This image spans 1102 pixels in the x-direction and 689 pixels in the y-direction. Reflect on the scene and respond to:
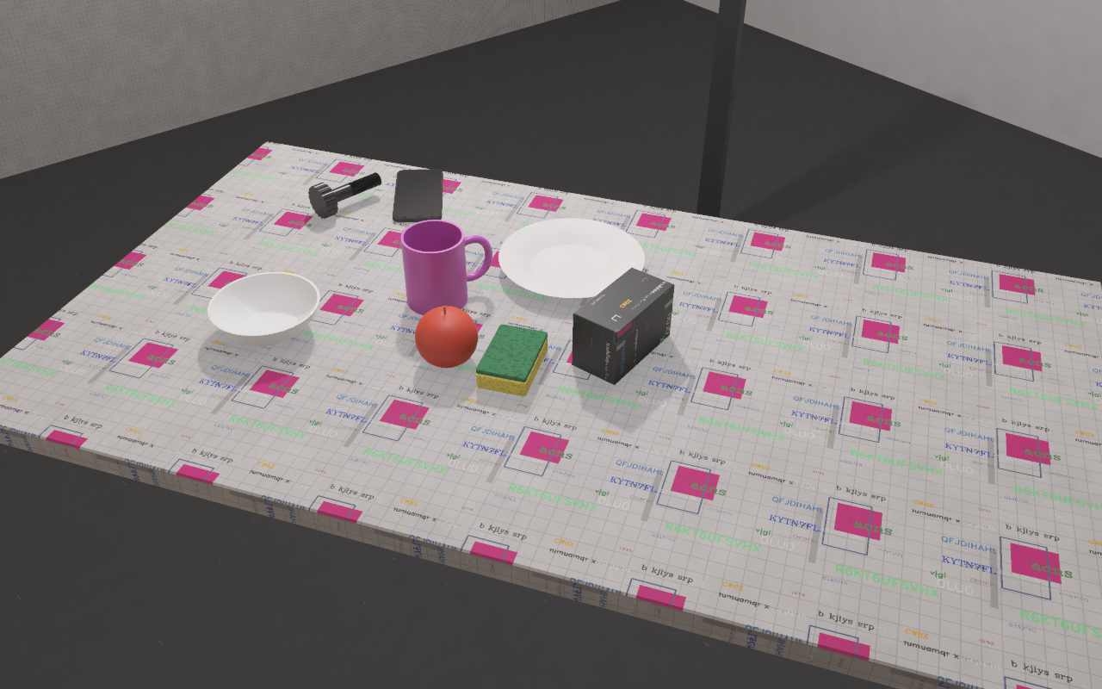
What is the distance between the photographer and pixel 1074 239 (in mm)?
3089

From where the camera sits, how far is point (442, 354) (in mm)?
1107

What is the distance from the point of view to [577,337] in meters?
1.12

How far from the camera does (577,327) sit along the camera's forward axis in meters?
1.11

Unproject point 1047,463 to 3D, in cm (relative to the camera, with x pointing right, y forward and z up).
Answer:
(51.2, 102.9, -12.3)

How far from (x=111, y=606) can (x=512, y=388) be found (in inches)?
51.18

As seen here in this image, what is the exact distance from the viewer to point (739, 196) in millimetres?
3289

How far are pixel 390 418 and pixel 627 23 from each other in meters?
3.81

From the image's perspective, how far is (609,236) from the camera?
134.6 centimetres

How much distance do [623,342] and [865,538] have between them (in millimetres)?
325

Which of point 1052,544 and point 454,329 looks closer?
point 1052,544

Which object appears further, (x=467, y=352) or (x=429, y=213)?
(x=429, y=213)

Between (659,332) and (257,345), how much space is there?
468mm

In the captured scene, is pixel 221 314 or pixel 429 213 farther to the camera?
pixel 429 213

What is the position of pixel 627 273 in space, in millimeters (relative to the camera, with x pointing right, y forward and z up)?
(89, 1168, 83)

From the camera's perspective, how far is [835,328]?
3.968 feet

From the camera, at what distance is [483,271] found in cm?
125.0
